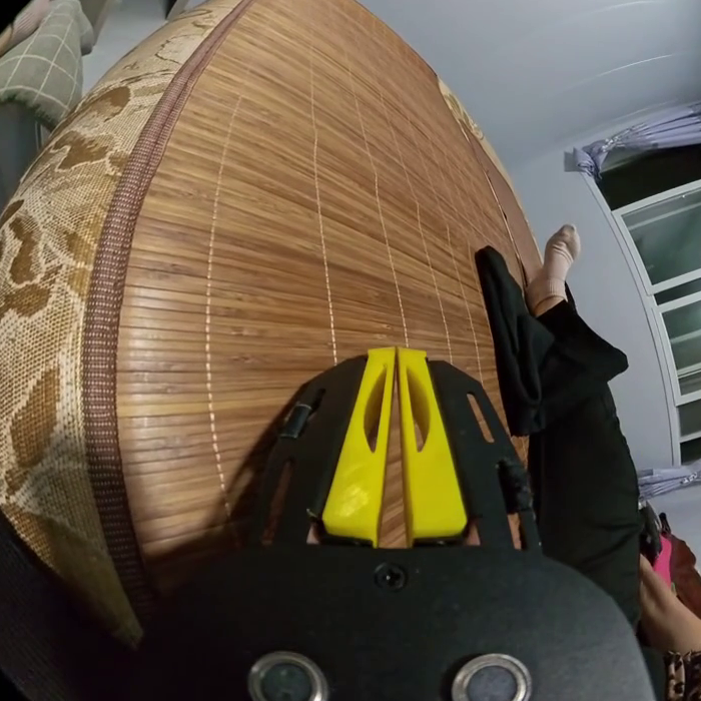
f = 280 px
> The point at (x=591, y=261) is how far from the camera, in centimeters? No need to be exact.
247cm
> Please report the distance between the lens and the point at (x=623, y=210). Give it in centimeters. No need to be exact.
217cm
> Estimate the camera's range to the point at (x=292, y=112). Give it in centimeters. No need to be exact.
28cm
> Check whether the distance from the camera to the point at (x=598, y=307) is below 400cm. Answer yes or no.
yes
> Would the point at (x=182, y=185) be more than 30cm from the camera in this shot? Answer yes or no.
no
